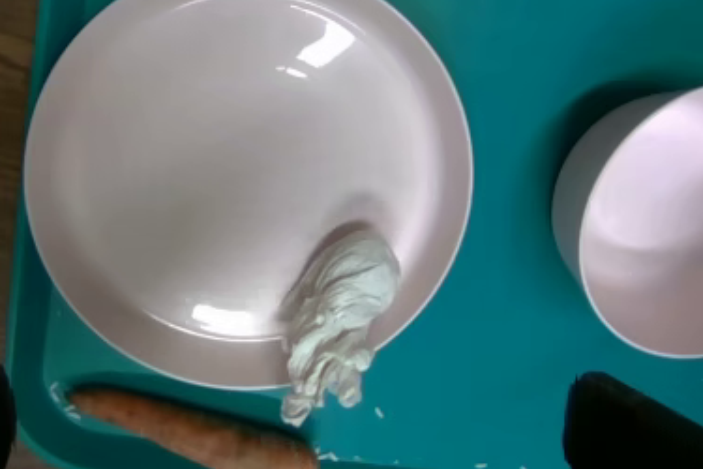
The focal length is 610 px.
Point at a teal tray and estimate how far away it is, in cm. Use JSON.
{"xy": [587, 0], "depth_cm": 26.7}
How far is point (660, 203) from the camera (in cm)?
28.8
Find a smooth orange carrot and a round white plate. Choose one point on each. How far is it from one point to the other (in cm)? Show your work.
Smooth orange carrot: pixel (259, 456), depth: about 28.8 cm
Round white plate: pixel (246, 128), depth: about 26.5 cm
Offset in the image plane: about 15.3 cm
Depth offset = 28.8 - 26.5 = 2.3 cm
Total distance = sqrt(offset in the image plane^2 + depth offset^2) = sqrt(15.3^2 + 2.3^2) = 15.5 cm
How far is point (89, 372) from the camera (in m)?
0.293
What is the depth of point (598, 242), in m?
0.290
